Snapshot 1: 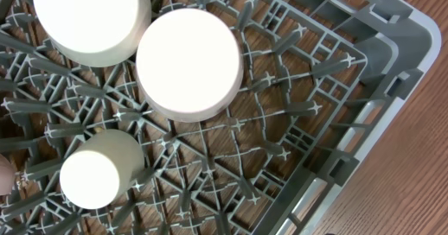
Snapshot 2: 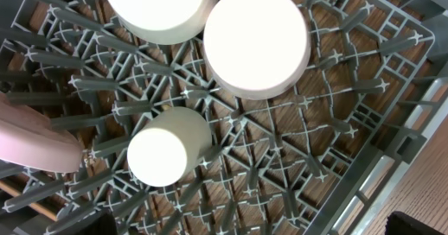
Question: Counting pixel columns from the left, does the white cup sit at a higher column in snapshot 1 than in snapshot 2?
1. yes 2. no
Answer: 2.

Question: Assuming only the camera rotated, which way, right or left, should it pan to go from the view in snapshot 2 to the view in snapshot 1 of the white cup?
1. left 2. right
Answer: 2.

